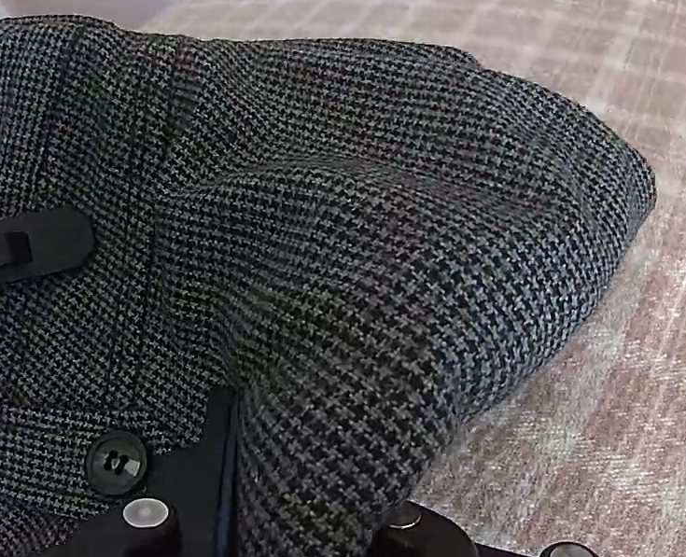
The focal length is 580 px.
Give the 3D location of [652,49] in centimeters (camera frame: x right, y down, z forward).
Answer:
(18.3, -12.6, 27.6)

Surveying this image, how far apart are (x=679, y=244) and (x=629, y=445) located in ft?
0.285

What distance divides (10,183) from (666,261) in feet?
0.738

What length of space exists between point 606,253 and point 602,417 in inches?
3.57

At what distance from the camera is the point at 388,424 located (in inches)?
3.36

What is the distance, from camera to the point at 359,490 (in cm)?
8.1

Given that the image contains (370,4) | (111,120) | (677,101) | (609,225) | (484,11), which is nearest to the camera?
(609,225)

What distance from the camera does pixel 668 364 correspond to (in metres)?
0.177

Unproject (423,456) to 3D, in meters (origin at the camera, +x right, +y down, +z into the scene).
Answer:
(0.013, 0.027, 0.085)

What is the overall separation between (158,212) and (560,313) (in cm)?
9.3

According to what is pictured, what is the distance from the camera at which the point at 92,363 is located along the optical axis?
132mm

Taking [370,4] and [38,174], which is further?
[370,4]

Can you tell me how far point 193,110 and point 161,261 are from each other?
0.126 feet

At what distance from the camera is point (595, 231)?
10.6 centimetres

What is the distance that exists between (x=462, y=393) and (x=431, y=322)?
1.3cm

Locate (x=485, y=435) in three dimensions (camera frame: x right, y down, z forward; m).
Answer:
(0.049, 0.052, 0.184)

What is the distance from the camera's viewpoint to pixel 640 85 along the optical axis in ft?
0.861

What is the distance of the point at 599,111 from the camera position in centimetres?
26.0

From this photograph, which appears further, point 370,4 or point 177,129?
point 370,4

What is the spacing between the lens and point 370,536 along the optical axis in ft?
0.258

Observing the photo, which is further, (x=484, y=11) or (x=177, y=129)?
(x=484, y=11)

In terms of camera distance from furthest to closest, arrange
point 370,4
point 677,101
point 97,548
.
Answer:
point 370,4 → point 677,101 → point 97,548

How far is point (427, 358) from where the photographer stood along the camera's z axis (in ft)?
0.292
